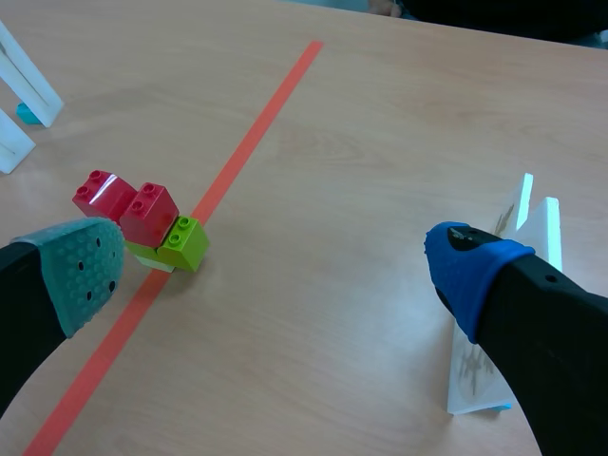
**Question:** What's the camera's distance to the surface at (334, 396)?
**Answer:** Estimated at 0.286m.

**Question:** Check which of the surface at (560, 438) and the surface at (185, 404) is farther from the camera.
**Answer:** Probably the surface at (185, 404).

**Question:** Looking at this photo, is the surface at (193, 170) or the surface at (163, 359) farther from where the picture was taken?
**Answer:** That would be the surface at (193, 170).

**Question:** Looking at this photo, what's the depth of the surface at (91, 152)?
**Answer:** About 0.441m from the camera.

